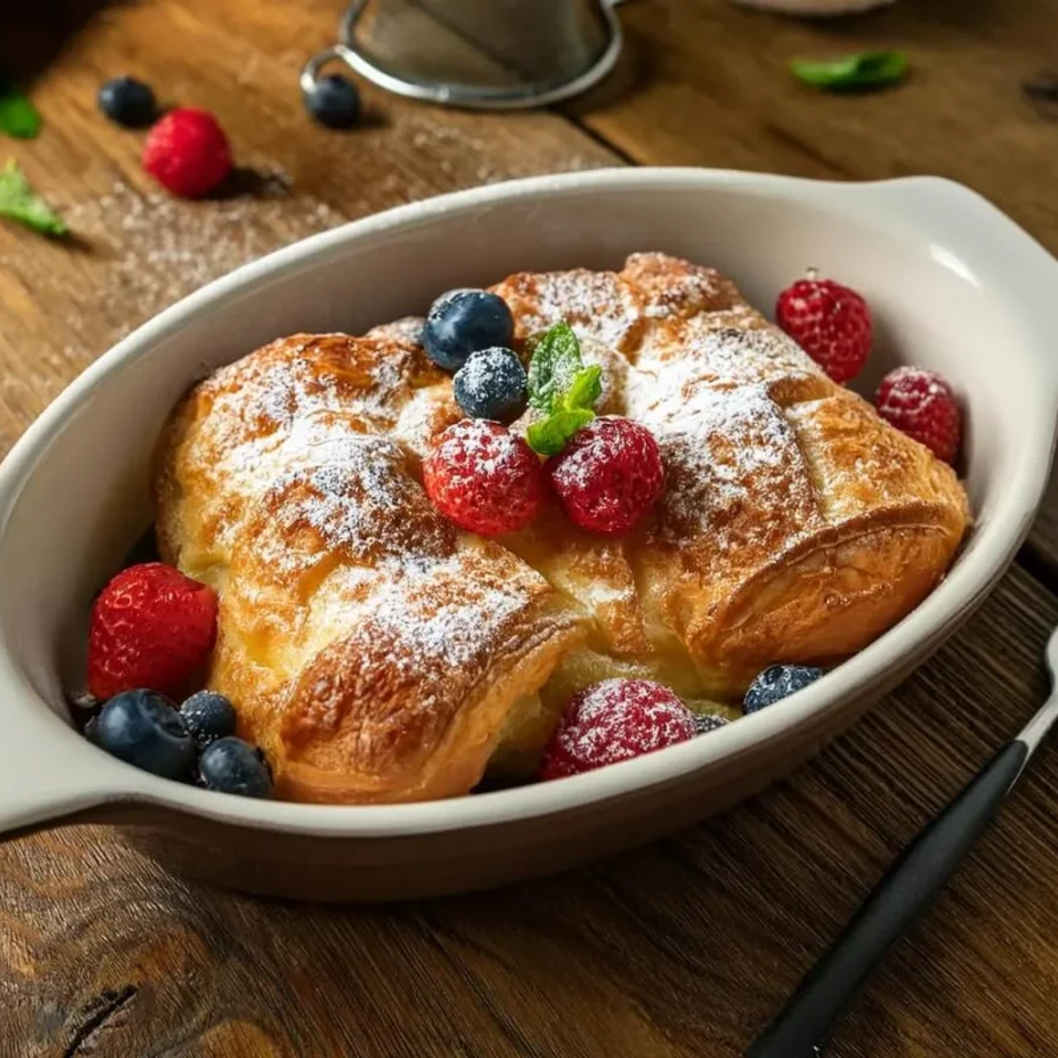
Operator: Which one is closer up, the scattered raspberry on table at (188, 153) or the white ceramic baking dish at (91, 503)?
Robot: the white ceramic baking dish
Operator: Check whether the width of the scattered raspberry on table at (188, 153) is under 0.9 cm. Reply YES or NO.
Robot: NO
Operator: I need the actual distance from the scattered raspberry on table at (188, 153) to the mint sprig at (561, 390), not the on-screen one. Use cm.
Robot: approximately 16.1 cm
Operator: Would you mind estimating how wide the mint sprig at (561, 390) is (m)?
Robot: approximately 0.013 m
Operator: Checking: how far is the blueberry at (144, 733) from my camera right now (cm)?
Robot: approximately 33.4 cm
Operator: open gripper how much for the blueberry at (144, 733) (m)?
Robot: approximately 0.016 m
